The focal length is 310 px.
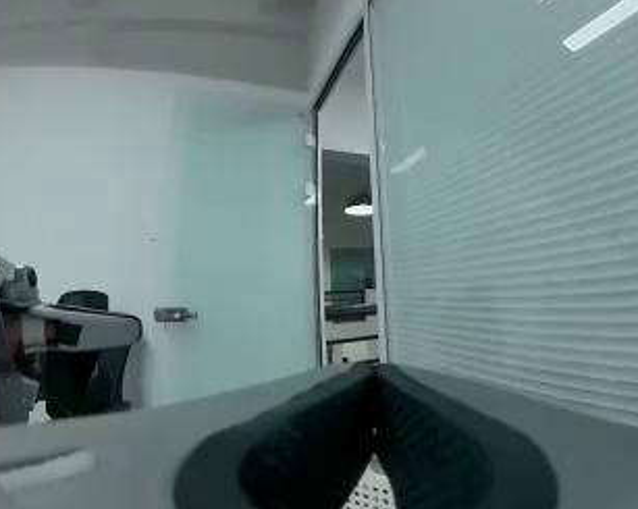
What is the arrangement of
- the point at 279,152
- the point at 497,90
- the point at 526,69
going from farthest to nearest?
the point at 279,152, the point at 497,90, the point at 526,69

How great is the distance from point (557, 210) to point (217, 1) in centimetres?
297.5

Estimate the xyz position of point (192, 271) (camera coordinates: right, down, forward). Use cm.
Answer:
(-74.0, 10.6, 182.6)

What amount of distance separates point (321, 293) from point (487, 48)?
1.64 meters

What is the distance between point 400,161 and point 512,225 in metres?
0.50

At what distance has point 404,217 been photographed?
93.5 centimetres

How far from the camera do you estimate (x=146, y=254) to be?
1778 mm

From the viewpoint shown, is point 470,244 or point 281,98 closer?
point 470,244

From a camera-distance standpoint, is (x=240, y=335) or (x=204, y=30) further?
(x=204, y=30)

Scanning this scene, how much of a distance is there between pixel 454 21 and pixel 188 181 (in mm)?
1684

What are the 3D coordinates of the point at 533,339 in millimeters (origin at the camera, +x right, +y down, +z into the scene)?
(386, 171, 493)

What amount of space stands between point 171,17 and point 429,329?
112.67 inches

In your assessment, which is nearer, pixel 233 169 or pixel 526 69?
pixel 526 69

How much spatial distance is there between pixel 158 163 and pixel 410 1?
1.66 meters

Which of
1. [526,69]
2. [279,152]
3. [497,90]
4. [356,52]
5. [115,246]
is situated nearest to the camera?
[526,69]

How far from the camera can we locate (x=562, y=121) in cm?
40.6

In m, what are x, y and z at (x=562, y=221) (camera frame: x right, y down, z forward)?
(0.408, -0.046, 0.429)

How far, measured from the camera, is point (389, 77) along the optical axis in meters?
1.00

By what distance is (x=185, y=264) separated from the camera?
1.82 metres

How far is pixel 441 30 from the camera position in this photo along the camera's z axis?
70.3 cm

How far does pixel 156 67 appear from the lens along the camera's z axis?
1.97 m

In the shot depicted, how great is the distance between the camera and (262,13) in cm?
220.9

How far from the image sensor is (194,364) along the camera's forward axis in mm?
1791
